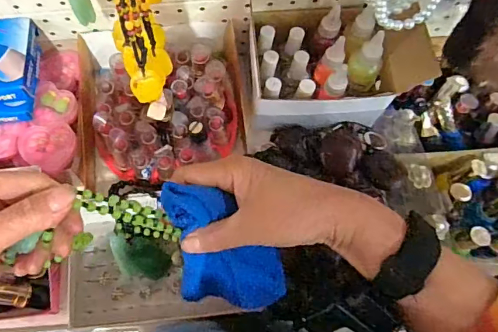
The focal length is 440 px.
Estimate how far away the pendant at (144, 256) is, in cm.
43.5
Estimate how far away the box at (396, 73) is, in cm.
48.5
